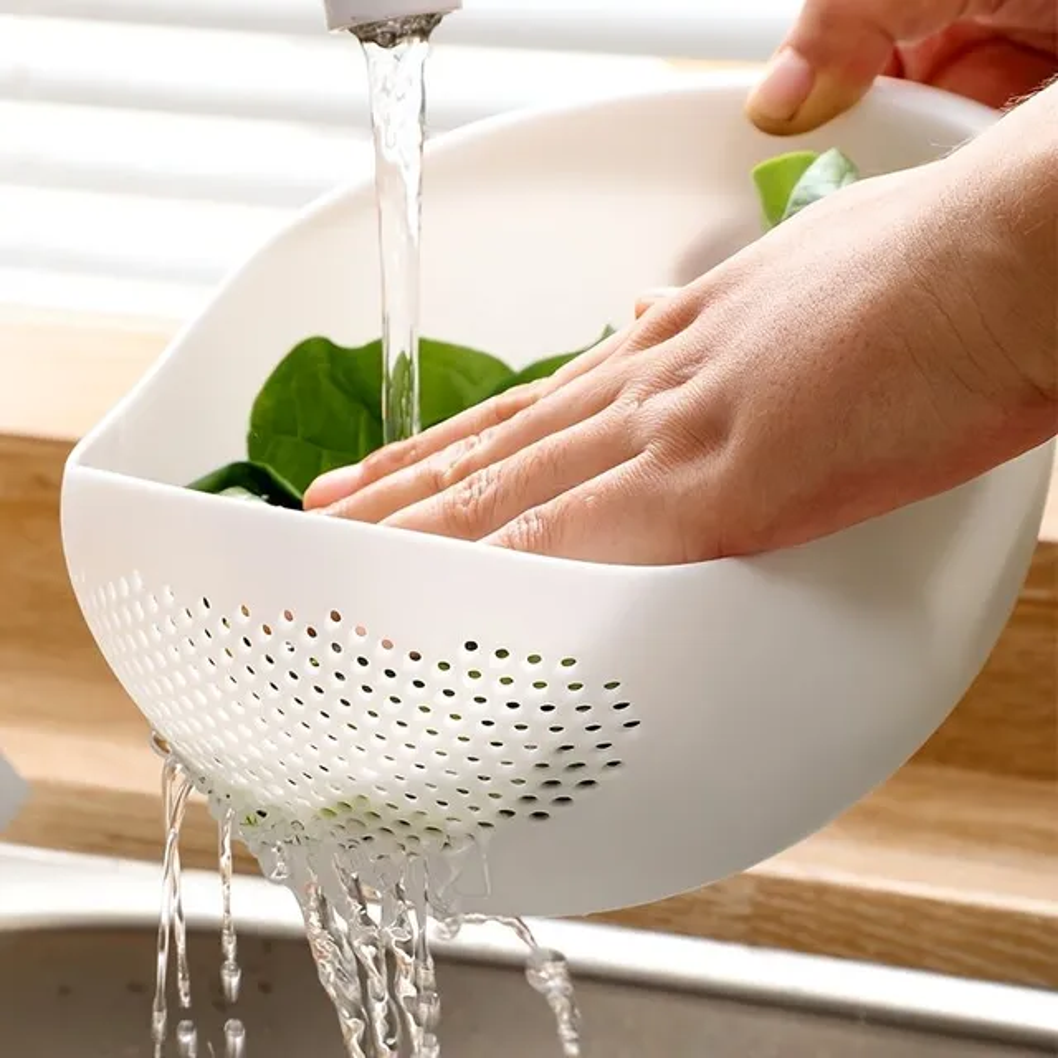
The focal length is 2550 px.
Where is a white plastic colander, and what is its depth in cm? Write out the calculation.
Location: (506, 637)
Edges: (70, 551), (1029, 551)
Size in pixels = 1029 − 70 = 959 px
Physical size ≈ 22.5 cm
Distance from the camera = focal length × physical size / size in pixels = 2550 × 22.5 / 959 = 59.8 cm
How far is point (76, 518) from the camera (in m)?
0.602
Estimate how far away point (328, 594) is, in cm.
56.9
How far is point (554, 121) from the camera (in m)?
0.764
